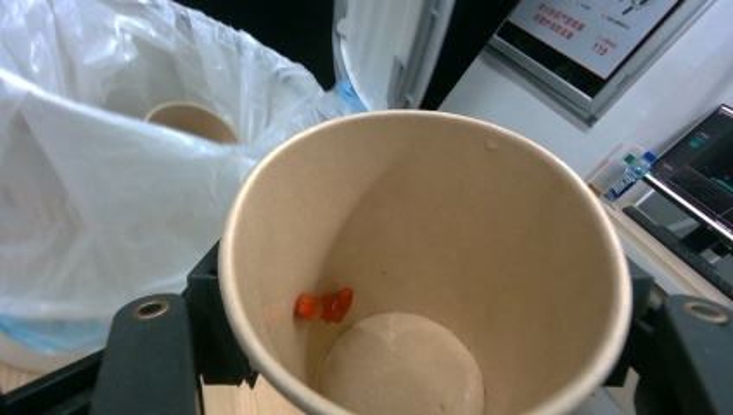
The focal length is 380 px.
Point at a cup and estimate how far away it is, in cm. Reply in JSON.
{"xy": [424, 260], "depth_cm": 13.4}
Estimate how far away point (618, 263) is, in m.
0.068
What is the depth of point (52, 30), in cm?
22.3
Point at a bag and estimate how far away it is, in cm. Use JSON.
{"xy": [95, 182], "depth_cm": 16.6}
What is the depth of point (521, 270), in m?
0.097
